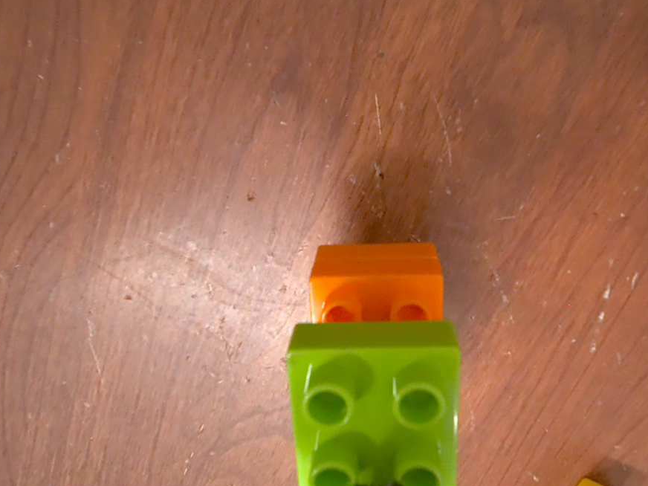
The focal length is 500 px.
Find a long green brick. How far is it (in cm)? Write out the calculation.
Position in the image: (372, 374)
Edges: (298, 466), (456, 466)
Apparent size = 456 - 298 = 158 px
Real size ≈ 3.0 cm
Depth = focal length · real size / apparent size = 500 · 3.0 / 158 = 9.5 cm
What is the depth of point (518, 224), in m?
0.154
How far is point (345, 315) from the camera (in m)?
0.122
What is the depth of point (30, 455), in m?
0.186
